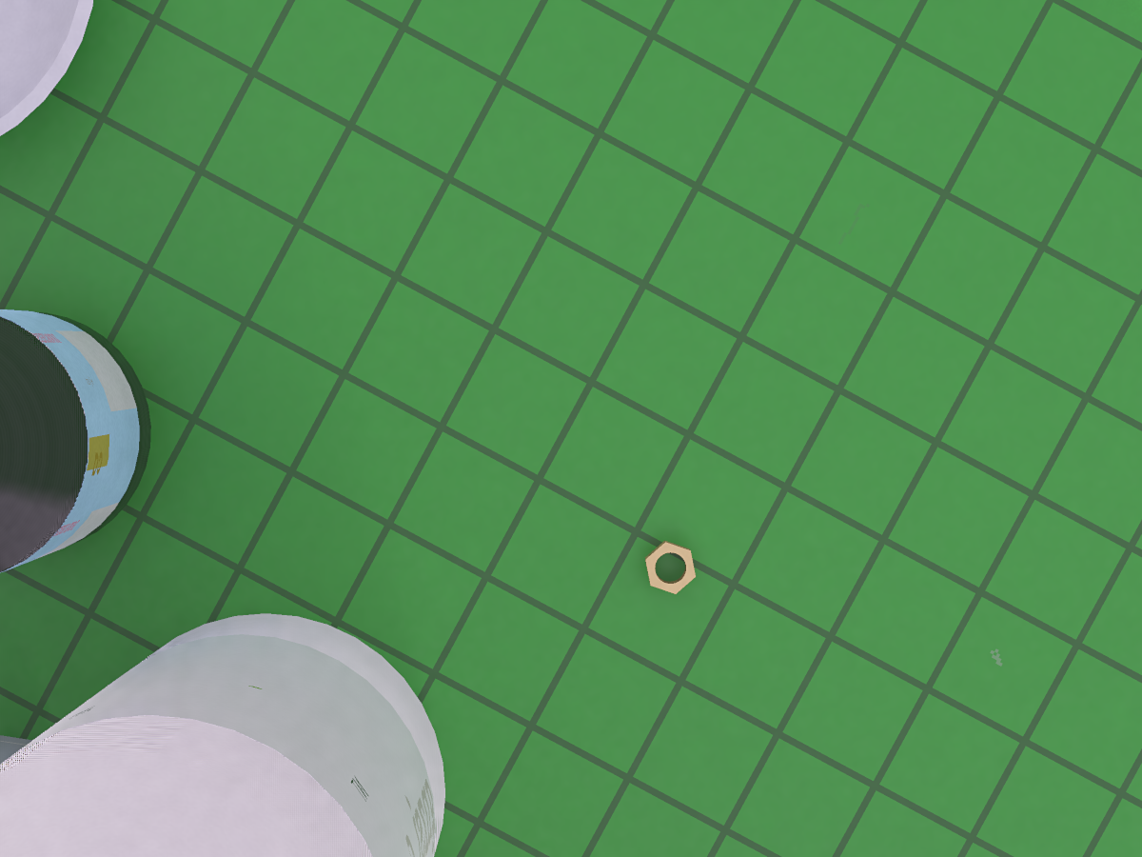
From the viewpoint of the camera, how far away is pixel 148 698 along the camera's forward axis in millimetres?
411

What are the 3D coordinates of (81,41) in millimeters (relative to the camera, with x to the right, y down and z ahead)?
(-99, -78, 515)

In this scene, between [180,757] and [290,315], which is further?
[290,315]

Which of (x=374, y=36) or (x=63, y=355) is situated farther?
(x=374, y=36)

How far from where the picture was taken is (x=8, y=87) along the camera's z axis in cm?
52.8

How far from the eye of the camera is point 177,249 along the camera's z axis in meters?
0.538

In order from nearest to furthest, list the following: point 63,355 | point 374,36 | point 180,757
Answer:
1. point 180,757
2. point 63,355
3. point 374,36

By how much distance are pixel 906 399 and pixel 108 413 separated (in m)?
0.167

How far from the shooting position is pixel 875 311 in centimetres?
53.8

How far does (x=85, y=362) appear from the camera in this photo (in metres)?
0.491

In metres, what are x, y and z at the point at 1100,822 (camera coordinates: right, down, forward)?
(0.112, 0.083, 0.542)

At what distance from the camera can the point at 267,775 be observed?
1.221 feet

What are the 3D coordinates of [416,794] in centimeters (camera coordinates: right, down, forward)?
(-2.8, 6.7, 47.1)

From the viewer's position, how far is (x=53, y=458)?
0.452 m

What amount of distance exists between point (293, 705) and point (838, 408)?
0.514 feet

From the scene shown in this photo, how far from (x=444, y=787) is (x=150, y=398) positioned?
4.05 inches

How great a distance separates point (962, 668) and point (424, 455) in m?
0.122

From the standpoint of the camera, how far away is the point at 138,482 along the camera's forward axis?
1.763 feet

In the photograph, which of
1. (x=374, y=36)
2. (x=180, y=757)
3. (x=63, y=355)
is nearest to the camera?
(x=180, y=757)

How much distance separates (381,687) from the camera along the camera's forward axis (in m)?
0.507

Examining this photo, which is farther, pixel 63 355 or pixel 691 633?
pixel 691 633

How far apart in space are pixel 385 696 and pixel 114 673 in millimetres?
70

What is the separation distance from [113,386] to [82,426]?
0.042m
